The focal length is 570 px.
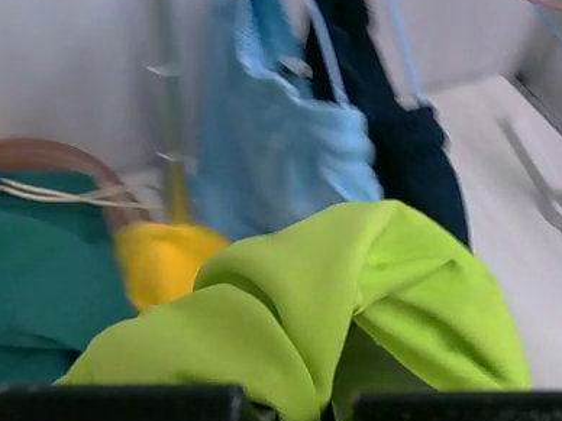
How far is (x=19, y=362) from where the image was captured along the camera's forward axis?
1.626ft

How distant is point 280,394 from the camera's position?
72 mm

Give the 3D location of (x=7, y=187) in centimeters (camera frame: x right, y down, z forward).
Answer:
(-28.7, -2.4, 61.2)

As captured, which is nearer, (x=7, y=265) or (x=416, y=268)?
(x=416, y=268)

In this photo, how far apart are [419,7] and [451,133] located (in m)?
0.200

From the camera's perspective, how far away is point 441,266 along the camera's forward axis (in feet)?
0.414

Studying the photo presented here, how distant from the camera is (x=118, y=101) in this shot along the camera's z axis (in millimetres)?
723

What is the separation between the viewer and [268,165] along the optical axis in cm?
47.9

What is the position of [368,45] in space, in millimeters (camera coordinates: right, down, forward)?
(72, -135, 459)

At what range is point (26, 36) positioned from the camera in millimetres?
615

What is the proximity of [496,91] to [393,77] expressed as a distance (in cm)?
19.6

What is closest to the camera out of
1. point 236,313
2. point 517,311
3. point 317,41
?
point 236,313

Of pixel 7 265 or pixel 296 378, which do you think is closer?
pixel 296 378

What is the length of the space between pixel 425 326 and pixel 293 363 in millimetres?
47

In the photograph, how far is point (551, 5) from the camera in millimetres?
873

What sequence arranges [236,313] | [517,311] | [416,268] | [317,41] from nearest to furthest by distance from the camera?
[236,313]
[416,268]
[317,41]
[517,311]

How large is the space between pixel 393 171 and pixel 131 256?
31.0cm

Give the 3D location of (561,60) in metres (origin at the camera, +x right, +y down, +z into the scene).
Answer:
(0.469, -0.252, 0.918)

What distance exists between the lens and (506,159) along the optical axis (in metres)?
0.844

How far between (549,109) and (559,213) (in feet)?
0.808

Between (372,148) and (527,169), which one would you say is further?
(527,169)

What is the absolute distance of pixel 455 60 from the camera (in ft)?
2.979

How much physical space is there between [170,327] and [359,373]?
0.116 feet
